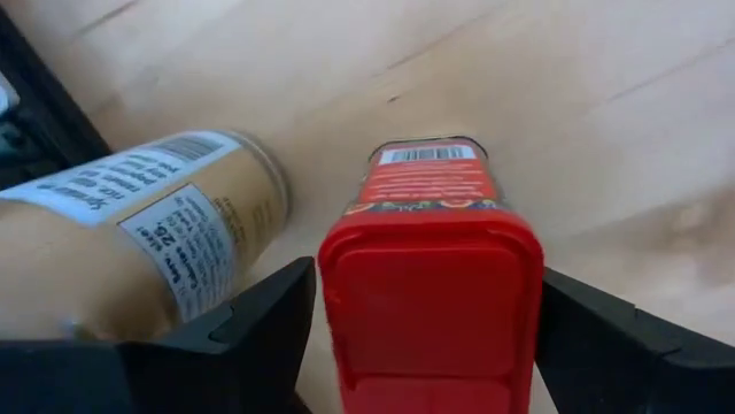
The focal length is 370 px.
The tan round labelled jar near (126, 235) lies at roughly 8.7 centimetres from the camera.
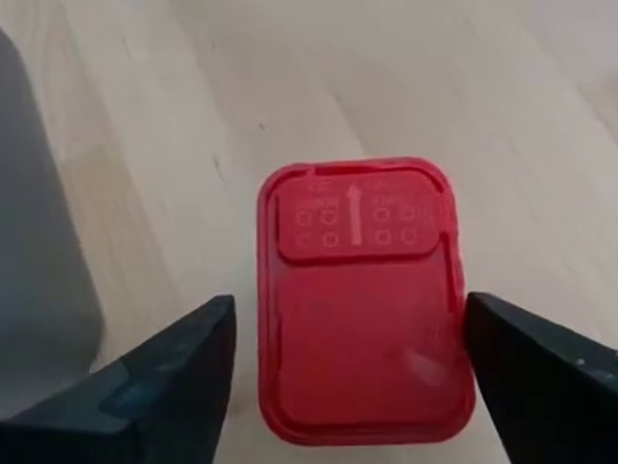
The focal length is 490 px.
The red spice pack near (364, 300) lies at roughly 11.2 centimetres from the camera.
